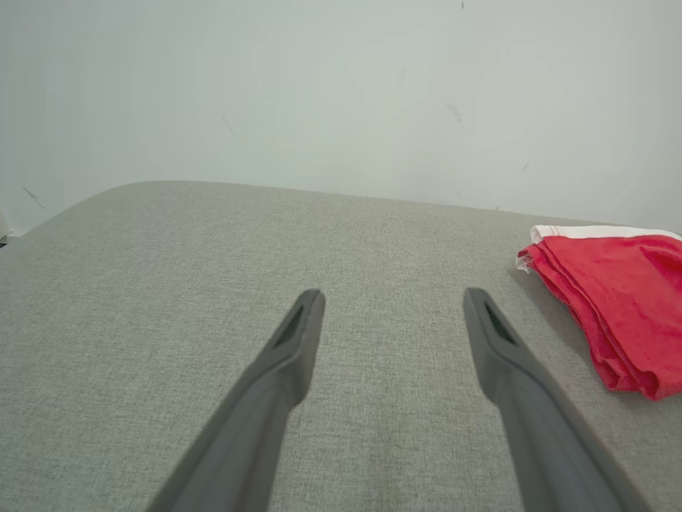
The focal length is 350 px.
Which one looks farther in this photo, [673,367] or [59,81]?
[59,81]

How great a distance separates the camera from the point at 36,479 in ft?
0.54

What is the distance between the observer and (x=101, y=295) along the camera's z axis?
262 mm

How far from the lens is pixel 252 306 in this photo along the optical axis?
0.817 feet

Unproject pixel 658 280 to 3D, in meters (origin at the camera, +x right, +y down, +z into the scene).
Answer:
(0.215, 0.017, 0.211)

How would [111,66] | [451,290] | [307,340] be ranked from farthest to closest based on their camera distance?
[111,66]
[451,290]
[307,340]

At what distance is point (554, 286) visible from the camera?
0.24 meters

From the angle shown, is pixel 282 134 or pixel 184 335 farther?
pixel 282 134

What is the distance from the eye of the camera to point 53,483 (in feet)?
0.54

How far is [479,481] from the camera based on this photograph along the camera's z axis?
0.524 ft

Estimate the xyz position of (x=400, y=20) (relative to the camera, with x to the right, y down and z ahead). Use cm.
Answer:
(9.2, -37.7, 53.6)

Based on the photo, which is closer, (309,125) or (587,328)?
(587,328)

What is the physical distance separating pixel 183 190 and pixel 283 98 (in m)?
0.29

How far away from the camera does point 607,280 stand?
0.703ft

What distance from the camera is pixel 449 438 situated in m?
0.17

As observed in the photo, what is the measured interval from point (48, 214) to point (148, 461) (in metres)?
0.92

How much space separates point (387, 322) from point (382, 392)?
0.170 ft

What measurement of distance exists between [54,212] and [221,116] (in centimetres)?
49.9

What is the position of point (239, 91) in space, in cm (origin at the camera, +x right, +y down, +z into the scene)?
(-18.3, -29.4, 63.4)

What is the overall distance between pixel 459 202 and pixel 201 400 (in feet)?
2.00

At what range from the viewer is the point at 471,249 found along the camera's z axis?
318 mm

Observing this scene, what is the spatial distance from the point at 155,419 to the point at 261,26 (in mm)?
602

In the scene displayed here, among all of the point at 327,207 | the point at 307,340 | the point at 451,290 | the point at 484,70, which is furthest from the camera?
the point at 484,70
